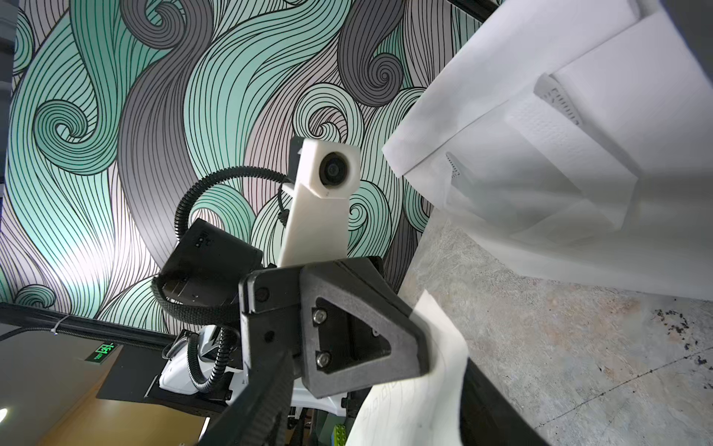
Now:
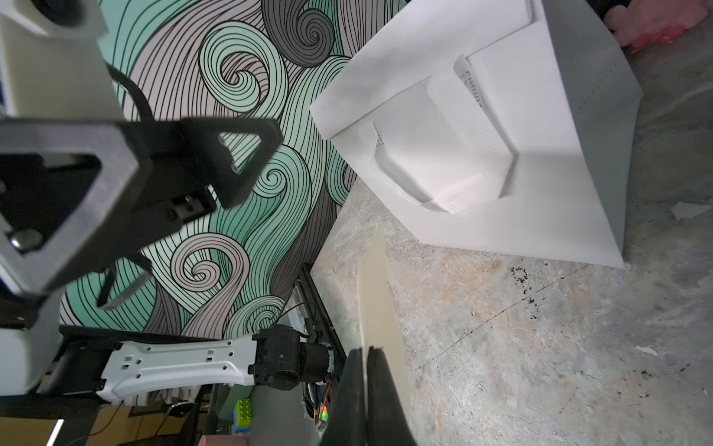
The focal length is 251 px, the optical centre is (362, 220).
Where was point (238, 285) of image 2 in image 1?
hidden
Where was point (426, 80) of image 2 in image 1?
[503, 105]
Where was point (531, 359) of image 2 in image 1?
out of view
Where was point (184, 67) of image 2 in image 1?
[282, 131]
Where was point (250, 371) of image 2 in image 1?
[343, 405]
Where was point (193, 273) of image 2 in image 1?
hidden
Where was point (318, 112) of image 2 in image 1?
[390, 153]
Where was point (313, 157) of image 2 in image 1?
[391, 189]
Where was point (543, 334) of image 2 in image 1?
out of view
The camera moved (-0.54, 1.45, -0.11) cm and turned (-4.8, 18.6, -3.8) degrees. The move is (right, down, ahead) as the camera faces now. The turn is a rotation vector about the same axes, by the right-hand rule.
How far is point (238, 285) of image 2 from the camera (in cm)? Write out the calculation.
Same point in image 1: hidden, so can't triangulate
Depth by eye ~ 67.5 cm
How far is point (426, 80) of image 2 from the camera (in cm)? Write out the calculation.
Same point in image 1: (503, 105)
Lens distortion: small, but non-square pixels can throw off triangulation
Depth by eye ~ 18.9 cm
